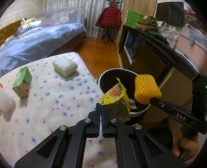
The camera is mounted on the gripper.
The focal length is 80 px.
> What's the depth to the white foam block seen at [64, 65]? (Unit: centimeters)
20.7
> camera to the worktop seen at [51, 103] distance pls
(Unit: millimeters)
157
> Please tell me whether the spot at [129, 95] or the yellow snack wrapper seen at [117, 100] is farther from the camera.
spot at [129, 95]
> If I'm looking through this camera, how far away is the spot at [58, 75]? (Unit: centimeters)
22.0
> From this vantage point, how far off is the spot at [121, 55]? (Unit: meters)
1.152
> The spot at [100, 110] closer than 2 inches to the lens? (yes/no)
No
